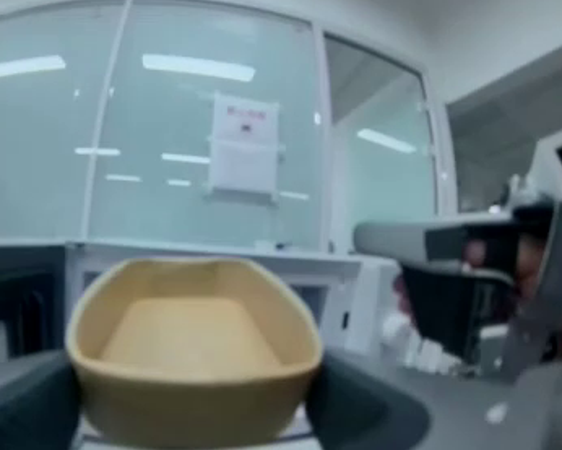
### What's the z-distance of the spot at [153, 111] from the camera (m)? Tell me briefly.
Around 0.93 m.

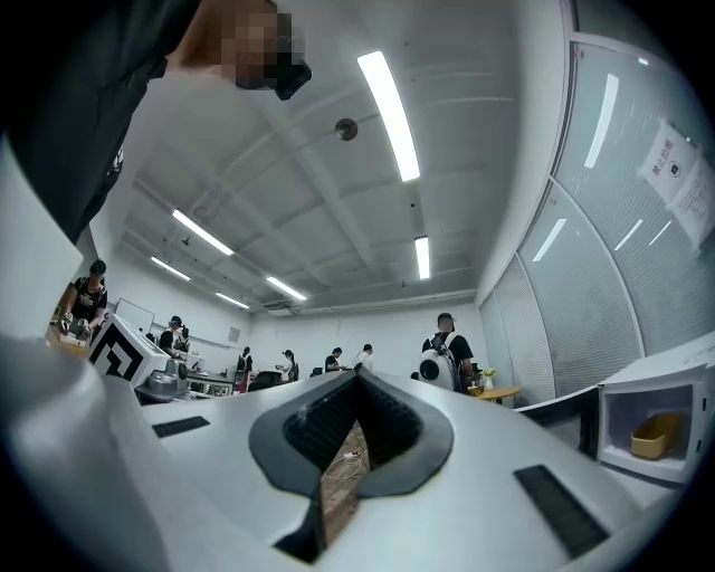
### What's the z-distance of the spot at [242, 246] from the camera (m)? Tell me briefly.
Around 3.50 m.

